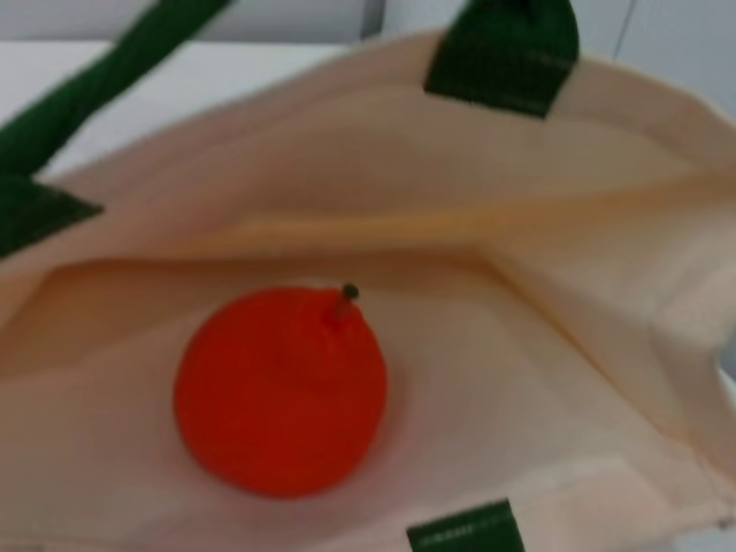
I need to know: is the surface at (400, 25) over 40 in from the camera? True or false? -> false
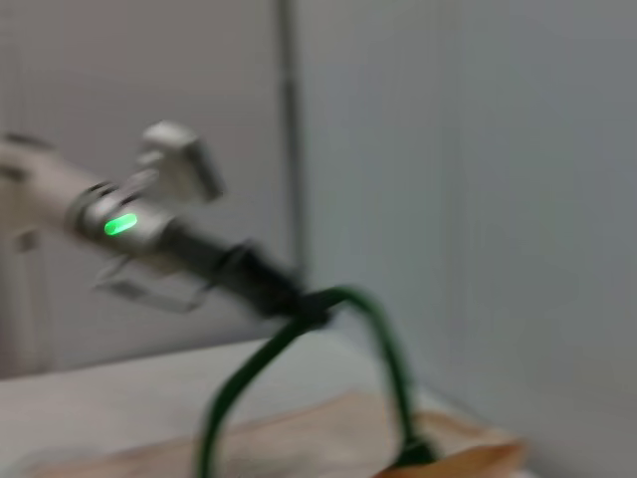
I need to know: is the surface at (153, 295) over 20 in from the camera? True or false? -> true
